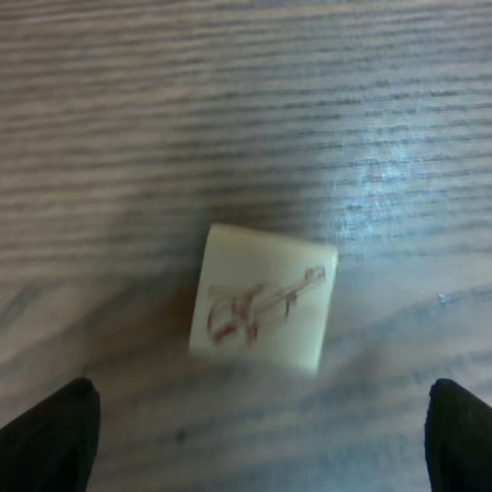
Q: tcp to the guitar drawing along the approach axis, how far
A: 0.5 in
Q: image from the wrist: is it up or down to get on the guitar drawing
1) up
2) down
A: 1
Q: How far do I shift left or right to line up with the guitar drawing?
A: 0.1 in right
